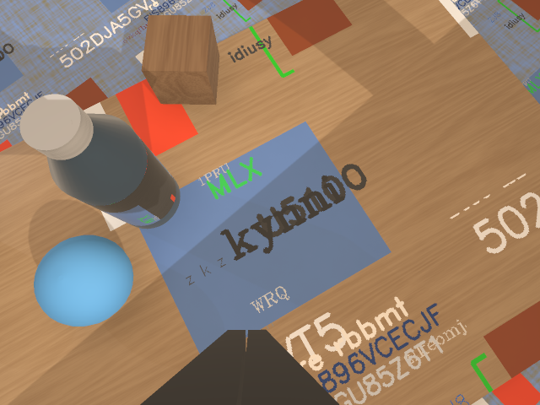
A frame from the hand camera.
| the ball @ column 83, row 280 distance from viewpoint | 23.4 cm |
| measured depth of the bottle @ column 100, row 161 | 19.3 cm |
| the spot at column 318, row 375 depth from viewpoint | 27.9 cm |
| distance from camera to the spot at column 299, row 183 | 31.6 cm |
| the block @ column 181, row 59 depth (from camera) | 28.6 cm |
